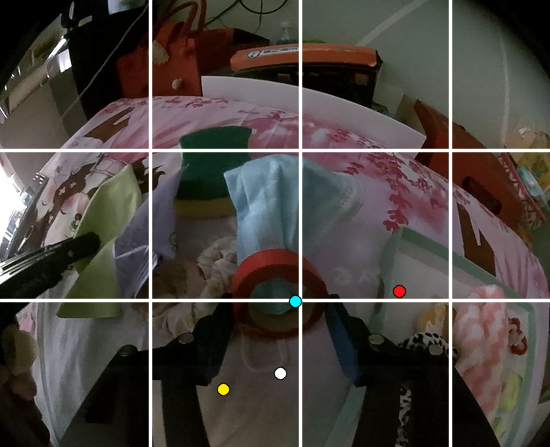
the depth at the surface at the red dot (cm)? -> 14.6 cm
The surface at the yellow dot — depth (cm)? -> 10.4 cm
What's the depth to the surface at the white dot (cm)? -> 11.3 cm
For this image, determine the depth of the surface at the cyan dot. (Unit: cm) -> 12.1 cm
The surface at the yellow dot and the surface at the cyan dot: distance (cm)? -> 7.3 cm
